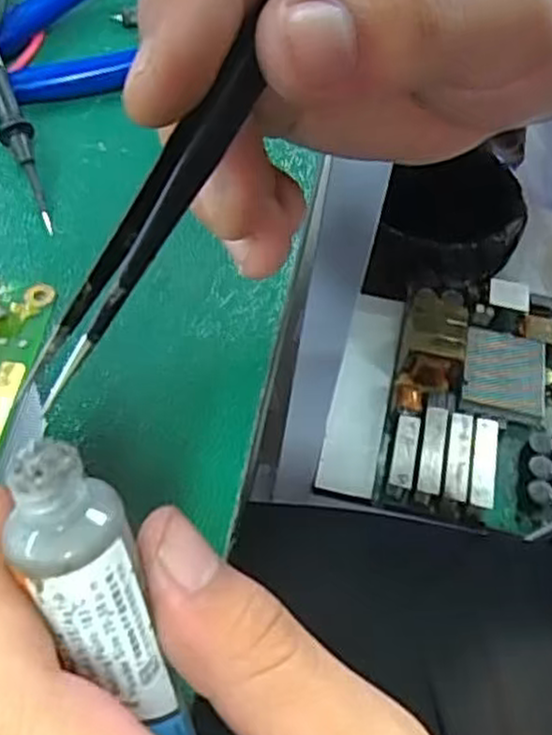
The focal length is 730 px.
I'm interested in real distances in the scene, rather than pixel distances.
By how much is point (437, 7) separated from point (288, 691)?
113 mm

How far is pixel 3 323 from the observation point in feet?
0.593

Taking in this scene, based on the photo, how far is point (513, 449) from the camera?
0.889m

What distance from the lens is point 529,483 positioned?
2.704 feet

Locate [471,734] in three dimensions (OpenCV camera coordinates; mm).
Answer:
(99, 186, 388)

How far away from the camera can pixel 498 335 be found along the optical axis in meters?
0.952

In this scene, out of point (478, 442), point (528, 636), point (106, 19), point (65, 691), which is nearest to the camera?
point (65, 691)

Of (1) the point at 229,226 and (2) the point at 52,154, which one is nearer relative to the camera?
(1) the point at 229,226

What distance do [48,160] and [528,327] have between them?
0.804 m

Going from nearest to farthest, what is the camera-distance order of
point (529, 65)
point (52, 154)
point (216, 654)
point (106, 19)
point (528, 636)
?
1. point (216, 654)
2. point (529, 65)
3. point (52, 154)
4. point (106, 19)
5. point (528, 636)

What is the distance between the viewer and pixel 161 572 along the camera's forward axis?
12.1 cm

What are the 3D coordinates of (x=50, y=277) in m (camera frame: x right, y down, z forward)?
(-0.073, -0.029, 0.236)

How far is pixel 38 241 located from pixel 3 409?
0.095 metres

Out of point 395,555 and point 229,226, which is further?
point 395,555

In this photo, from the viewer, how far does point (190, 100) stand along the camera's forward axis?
0.364ft

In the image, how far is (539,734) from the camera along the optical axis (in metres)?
0.384

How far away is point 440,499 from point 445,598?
399mm

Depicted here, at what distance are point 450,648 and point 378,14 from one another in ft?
1.213

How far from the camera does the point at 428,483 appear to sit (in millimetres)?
816

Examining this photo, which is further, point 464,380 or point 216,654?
point 464,380

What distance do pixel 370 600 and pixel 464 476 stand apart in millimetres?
425

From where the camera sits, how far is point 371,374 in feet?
3.008

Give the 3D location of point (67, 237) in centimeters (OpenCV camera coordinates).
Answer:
(-7.1, -4.5, 24.7)
